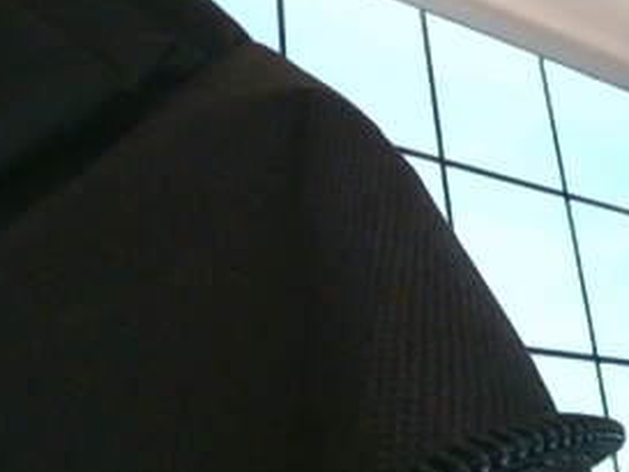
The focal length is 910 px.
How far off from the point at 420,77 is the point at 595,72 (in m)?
0.172

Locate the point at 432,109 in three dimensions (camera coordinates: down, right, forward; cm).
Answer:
(-7.0, 6.5, 50.1)

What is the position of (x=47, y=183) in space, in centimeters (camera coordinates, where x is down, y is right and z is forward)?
(-1.6, -7.9, 26.9)

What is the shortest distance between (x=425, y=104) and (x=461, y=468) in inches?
17.41

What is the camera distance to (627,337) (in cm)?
53.3

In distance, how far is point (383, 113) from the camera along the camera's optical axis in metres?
0.478

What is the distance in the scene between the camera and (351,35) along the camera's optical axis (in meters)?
0.483

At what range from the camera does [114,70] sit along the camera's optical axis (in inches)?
11.62

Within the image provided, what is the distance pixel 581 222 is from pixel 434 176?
0.117 metres

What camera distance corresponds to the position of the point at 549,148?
1.812 feet

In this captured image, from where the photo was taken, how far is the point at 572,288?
51.9cm

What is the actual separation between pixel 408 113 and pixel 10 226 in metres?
0.280

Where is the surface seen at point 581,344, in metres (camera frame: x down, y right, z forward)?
(0.060, 0.148, 0.506)

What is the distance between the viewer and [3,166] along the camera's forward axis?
0.261 metres

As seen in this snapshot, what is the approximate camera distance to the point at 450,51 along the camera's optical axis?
1.734 ft

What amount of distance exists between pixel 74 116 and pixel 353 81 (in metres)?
0.221

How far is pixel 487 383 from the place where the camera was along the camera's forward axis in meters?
0.082
